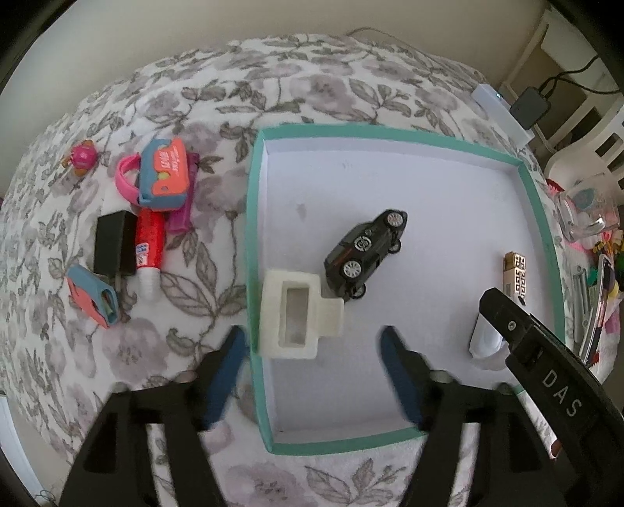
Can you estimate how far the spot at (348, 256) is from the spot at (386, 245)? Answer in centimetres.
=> Somewhere around 2.9 cm.
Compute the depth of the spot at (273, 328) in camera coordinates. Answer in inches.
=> 5.1 in, roughly.
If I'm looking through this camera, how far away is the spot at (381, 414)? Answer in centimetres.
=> Around 14.6 cm.
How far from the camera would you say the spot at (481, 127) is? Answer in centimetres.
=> It's about 22.1 cm away.
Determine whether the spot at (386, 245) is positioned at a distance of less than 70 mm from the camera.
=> nope
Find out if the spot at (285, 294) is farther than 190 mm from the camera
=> nope
